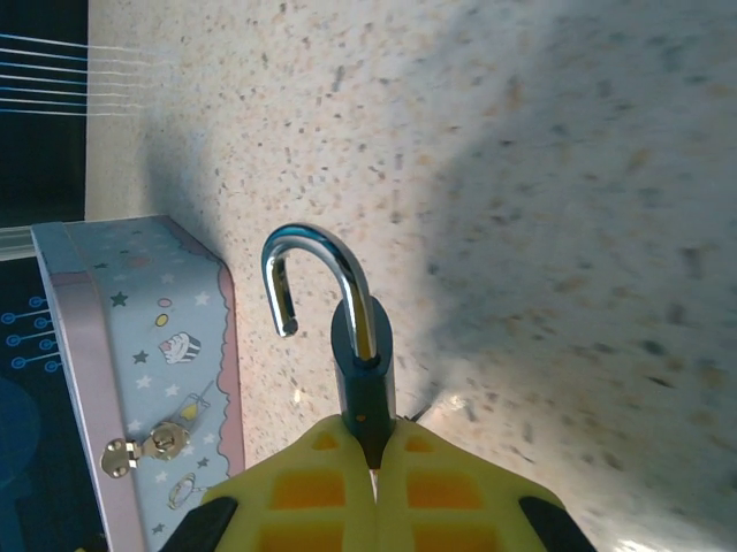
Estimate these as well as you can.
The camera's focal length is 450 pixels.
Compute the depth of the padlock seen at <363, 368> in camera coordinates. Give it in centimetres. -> 8.0 centimetres
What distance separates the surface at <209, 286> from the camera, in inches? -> 8.6 inches
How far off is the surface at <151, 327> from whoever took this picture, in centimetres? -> 20.5 centimetres
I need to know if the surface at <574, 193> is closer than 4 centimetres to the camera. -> nope
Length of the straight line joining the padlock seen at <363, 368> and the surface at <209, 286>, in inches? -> 6.3 inches
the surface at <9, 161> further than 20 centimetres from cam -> yep
